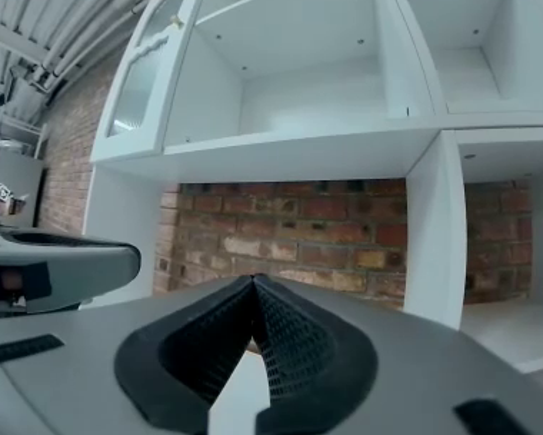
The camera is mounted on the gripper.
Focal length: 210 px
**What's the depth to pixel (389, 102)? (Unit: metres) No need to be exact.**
roughly 0.36 metres

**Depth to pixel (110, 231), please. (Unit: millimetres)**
roughly 503 millimetres

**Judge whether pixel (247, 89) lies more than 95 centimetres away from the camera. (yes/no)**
no

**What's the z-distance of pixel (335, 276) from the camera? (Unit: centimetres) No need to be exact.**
roughly 51 centimetres

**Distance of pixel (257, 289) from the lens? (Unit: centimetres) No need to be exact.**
roughly 11 centimetres

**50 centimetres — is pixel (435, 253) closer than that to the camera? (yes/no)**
yes

